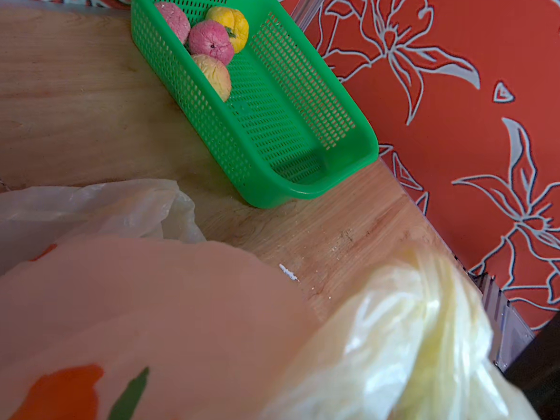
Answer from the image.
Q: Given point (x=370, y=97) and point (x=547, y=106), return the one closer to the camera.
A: That would be point (x=547, y=106).
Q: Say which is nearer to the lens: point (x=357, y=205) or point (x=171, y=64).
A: That would be point (x=171, y=64).
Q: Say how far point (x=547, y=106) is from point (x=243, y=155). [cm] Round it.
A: Looks like 56cm.
